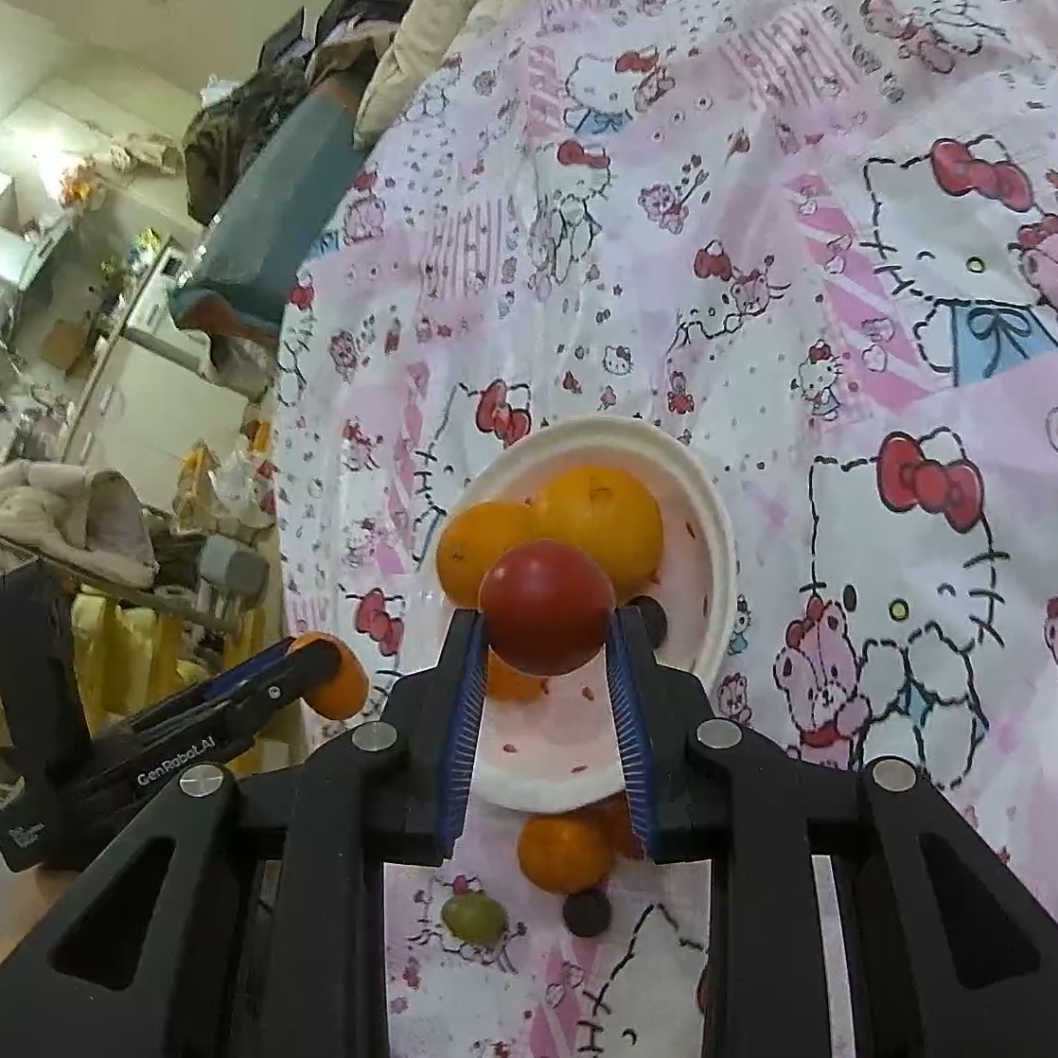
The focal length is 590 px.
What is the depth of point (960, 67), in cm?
19.4
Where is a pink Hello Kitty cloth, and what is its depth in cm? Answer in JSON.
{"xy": [925, 192], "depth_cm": 21.1}
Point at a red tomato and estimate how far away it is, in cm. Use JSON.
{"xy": [546, 602], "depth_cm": 11.5}
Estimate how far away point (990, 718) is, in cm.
14.4
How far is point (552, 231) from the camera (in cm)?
39.0
